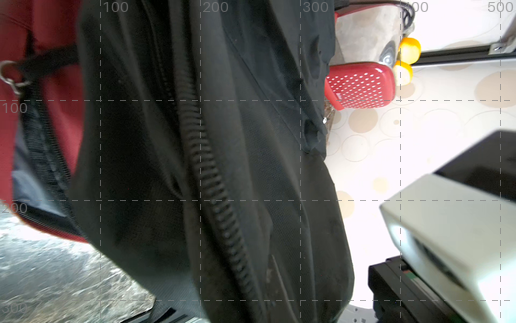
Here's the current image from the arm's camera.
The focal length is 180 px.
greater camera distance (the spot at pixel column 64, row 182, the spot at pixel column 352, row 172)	the spot at pixel column 352, row 172
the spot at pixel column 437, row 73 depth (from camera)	63.0 centimeters
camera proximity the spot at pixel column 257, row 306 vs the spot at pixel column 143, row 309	the spot at pixel column 257, row 306
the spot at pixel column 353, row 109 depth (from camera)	78.0 centimeters
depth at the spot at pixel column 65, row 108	12.7 centimeters
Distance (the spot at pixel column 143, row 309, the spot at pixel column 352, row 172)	76.1 centimeters
